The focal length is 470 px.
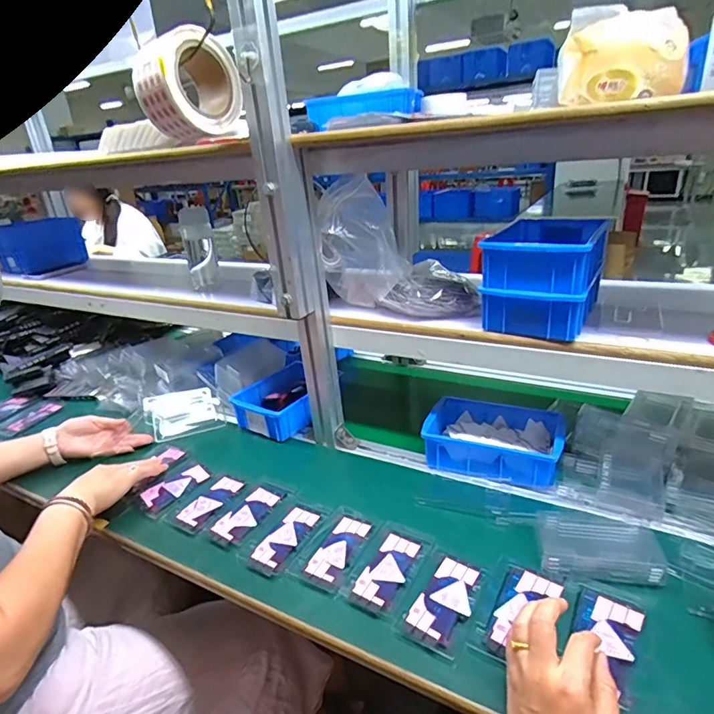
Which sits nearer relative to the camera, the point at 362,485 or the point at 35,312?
the point at 362,485

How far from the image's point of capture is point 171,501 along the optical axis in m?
0.719

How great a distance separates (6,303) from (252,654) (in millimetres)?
1082

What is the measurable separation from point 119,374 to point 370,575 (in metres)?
0.756

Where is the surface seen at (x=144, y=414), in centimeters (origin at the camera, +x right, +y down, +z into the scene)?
(-42.4, 11.4, 93.6)

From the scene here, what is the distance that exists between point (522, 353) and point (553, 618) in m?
0.330

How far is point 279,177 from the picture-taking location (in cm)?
62.2

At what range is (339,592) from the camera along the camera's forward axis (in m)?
0.549

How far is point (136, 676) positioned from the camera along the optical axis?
652 mm

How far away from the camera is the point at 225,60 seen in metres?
0.610

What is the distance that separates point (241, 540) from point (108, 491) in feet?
0.693

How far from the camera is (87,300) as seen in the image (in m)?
1.074

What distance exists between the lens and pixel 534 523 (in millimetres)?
612

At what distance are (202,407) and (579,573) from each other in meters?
0.720

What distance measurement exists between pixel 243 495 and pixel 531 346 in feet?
1.554

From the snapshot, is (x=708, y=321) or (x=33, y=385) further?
(x=33, y=385)

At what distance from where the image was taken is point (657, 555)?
0.520m

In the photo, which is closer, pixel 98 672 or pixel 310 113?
pixel 98 672

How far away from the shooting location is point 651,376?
1.896 feet

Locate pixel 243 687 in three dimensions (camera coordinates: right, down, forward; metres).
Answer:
(-0.186, 0.544, 0.774)

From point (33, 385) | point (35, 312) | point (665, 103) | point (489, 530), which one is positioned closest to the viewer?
point (665, 103)

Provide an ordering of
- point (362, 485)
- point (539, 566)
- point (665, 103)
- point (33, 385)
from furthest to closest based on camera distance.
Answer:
point (33, 385) > point (362, 485) > point (539, 566) > point (665, 103)

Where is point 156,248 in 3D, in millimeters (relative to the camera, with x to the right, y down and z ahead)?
(-850, -460, 1989)
